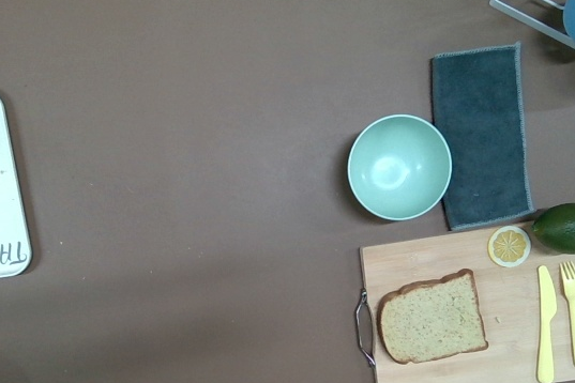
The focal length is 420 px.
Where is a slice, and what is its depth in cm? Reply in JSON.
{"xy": [429, 319], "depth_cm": 59.0}
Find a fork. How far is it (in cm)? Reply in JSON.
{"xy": [572, 281], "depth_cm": 57.9}
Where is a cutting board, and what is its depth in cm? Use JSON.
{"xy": [508, 291], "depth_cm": 58.5}
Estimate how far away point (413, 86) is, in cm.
56.7
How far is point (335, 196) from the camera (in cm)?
58.1
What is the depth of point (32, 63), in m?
0.562
